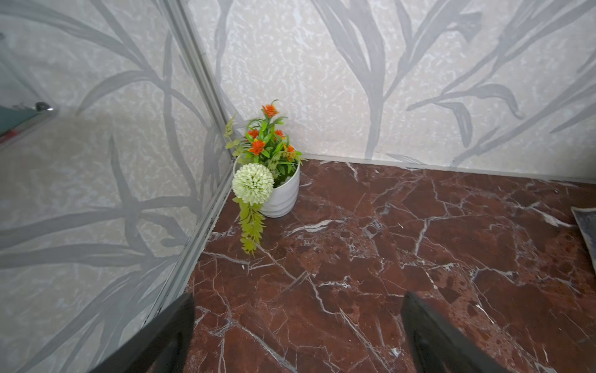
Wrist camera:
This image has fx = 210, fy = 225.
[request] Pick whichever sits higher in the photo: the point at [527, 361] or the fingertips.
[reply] the fingertips
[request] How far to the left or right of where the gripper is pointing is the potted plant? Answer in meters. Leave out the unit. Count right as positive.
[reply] -0.048
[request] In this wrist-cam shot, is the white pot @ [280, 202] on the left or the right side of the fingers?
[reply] left
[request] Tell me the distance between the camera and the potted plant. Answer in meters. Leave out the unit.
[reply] 0.323
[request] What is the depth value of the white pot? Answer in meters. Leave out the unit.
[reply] 0.402
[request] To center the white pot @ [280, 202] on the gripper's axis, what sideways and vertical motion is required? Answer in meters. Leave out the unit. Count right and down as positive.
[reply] -0.031, 0.121
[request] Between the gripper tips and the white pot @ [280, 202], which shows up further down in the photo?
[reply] the gripper tips
